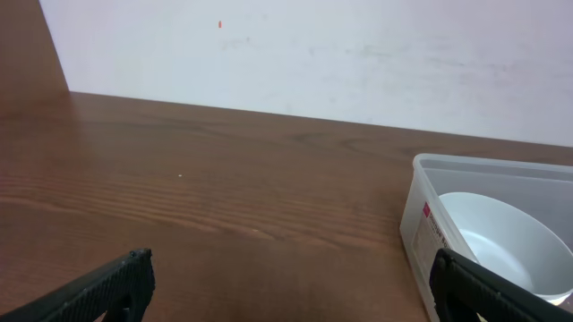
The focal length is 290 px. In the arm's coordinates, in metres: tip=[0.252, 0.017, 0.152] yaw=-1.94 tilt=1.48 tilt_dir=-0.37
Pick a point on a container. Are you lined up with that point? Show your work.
Container: pixel (419, 215)
Spot straight below the gripper: below the image
Offset right in the image: about 0.135 m
Offset up in the image: about 0.150 m
Image right, in the arm's axes = (cos(yaw), sin(yaw)) = (cos(-1.94), sin(-1.94)) = (-0.361, -0.933)
Image up, in the arm's axes = (-sin(yaw), cos(yaw)) = (0.933, -0.361)
Move = offset right * image right + offset up * image up = 0.135 * (-0.361, -0.933) + 0.150 * (0.933, -0.361) = (0.091, -0.180) m
New position = tip + move = (0.252, 0.017) + (0.091, -0.180) = (0.343, -0.163) m
Distance to move = sqrt(0.091^2 + (-0.180)^2) = 0.202 m
Lined up (within 0.02 m)? 0.202 >= 0.02, so no
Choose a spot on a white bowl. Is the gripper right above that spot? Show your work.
White bowl: pixel (501, 237)
Spot straight below the gripper: below the image
Offset right in the image: about 0.229 m
Offset up in the image: about 0.149 m
Image right, in the arm's axes = (cos(yaw), sin(yaw)) = (cos(-1.94), sin(-1.94)) = (-0.361, -0.933)
Image up, in the arm's axes = (-sin(yaw), cos(yaw)) = (0.933, -0.361)
Move = offset right * image right + offset up * image up = 0.229 * (-0.361, -0.933) + 0.149 * (0.933, -0.361) = (0.056, -0.267) m
New position = tip + move = (0.252, 0.017) + (0.056, -0.267) = (0.308, -0.250) m
Distance to move = sqrt(0.056^2 + (-0.267)^2) = 0.273 m
Lined up (within 0.02 m)? 0.273 >= 0.02, so no
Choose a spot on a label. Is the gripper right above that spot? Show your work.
Label: pixel (433, 234)
Spot straight below the gripper: below the image
Offset right in the image: about 0.130 m
Offset up in the image: about 0.113 m
Image right, in the arm's axes = (cos(yaw), sin(yaw)) = (cos(-1.94), sin(-1.94)) = (-0.361, -0.933)
Image up, in the arm's axes = (-sin(yaw), cos(yaw)) = (0.933, -0.361)
Move = offset right * image right + offset up * image up = 0.130 * (-0.361, -0.933) + 0.113 * (0.933, -0.361) = (0.058, -0.162) m
New position = tip + move = (0.252, 0.017) + (0.058, -0.162) = (0.310, -0.145) m
Distance to move = sqrt(0.058^2 + (-0.162)^2) = 0.172 m
Lined up (within 0.02 m)? 0.172 >= 0.02, so no
